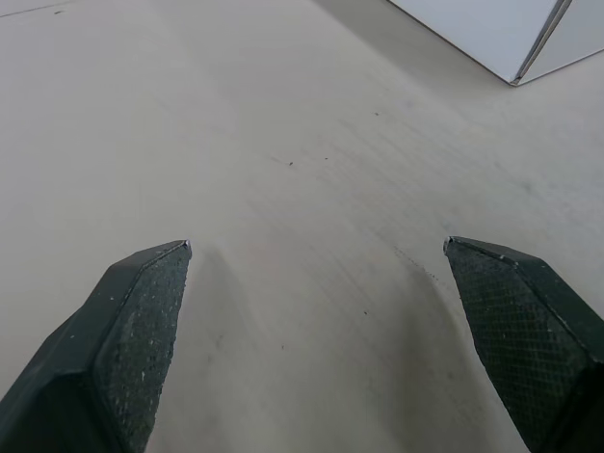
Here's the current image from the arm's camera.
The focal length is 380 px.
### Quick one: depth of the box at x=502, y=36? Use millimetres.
The box at x=502, y=36 sits about 150 millimetres away.

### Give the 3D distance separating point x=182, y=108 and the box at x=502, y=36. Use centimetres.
Best guess: 13 centimetres.

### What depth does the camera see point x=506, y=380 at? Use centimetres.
About 8 centimetres.

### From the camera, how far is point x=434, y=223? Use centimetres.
I'd estimate 12 centimetres.

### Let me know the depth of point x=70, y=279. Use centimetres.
It's 10 centimetres away.

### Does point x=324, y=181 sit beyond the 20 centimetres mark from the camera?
no

